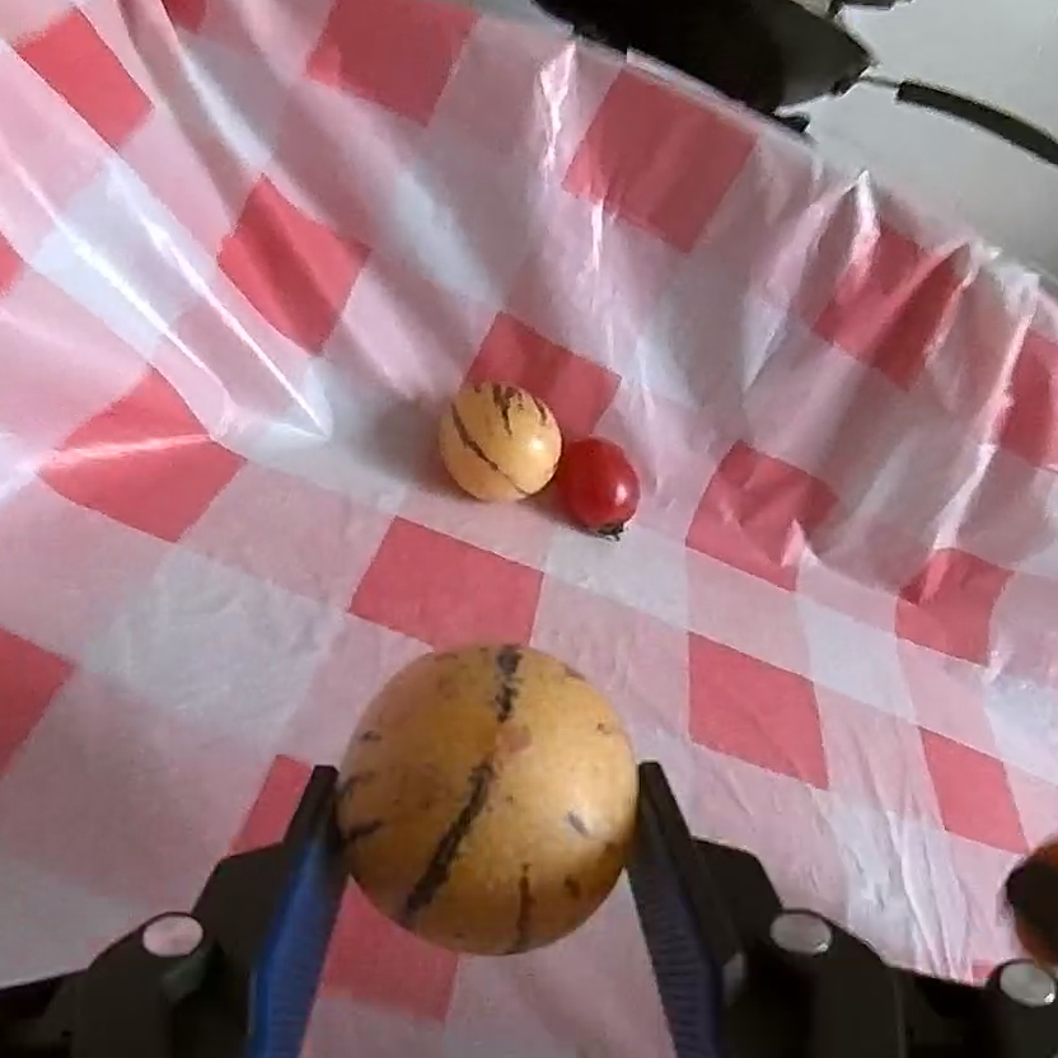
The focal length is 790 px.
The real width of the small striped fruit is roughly 5 cm.
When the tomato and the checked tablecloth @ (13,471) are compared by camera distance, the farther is the tomato.
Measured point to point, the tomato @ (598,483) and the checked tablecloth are 21 cm apart.
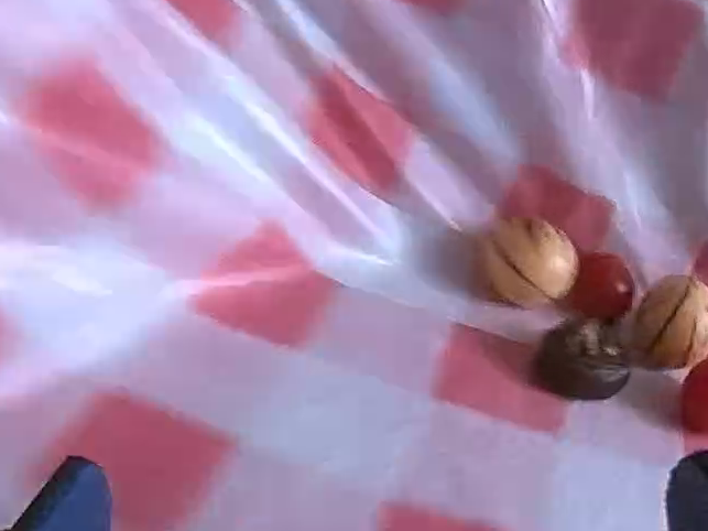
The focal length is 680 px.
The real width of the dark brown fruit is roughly 4 cm.
